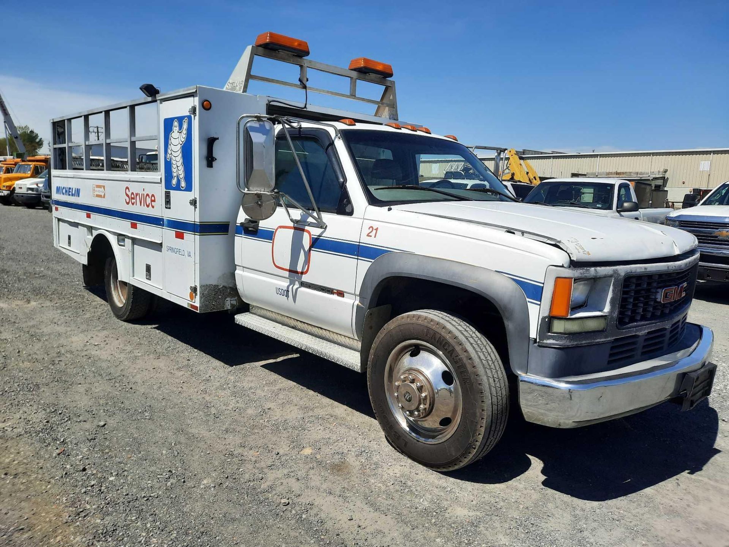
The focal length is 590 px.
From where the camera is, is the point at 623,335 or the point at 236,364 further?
the point at 236,364

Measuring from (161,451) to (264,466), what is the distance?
689 mm

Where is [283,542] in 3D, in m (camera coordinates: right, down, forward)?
(-0.39, 1.31, 2.87)

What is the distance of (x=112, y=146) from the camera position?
638 centimetres

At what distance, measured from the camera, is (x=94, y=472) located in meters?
3.44

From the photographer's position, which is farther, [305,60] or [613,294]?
[305,60]

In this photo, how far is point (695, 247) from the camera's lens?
3963 millimetres

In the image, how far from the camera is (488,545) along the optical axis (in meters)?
2.89

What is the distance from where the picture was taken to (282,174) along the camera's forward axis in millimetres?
4711

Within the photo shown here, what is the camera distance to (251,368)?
5418mm

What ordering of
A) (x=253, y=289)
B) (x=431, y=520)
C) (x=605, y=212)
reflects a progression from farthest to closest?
1. (x=605, y=212)
2. (x=253, y=289)
3. (x=431, y=520)

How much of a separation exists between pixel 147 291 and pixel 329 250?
3119 millimetres

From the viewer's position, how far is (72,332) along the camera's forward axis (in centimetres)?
630

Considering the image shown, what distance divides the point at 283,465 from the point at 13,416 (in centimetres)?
208

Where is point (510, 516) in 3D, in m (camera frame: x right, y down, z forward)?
(0.78, 1.31, 3.16)

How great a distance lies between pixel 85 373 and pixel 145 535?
2.63 metres

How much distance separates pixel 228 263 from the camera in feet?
17.0

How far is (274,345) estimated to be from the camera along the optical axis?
241 inches

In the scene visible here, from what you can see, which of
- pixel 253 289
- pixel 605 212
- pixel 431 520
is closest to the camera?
pixel 431 520

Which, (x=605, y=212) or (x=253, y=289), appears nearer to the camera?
(x=253, y=289)

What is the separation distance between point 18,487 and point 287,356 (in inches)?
110

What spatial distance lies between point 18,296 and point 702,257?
32.1ft

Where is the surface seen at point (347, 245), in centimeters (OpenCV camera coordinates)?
(-12, -20, 409)
